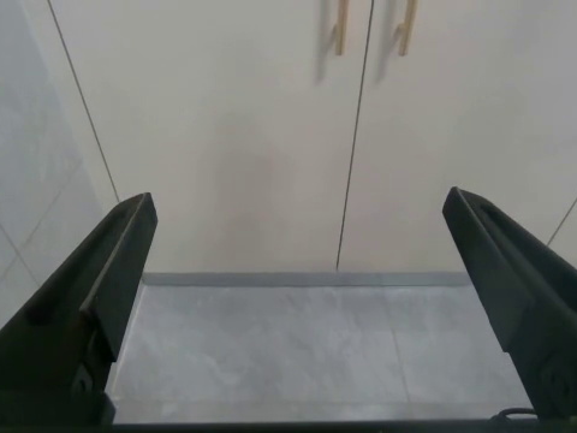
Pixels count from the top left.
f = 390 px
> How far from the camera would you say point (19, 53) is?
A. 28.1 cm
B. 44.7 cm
B
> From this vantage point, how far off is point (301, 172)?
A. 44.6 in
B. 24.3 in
B
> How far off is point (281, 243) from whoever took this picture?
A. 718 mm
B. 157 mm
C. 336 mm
A
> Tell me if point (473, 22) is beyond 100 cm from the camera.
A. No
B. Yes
A
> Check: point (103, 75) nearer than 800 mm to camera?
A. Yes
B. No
A
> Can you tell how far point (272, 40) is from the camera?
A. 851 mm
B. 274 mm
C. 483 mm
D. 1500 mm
C
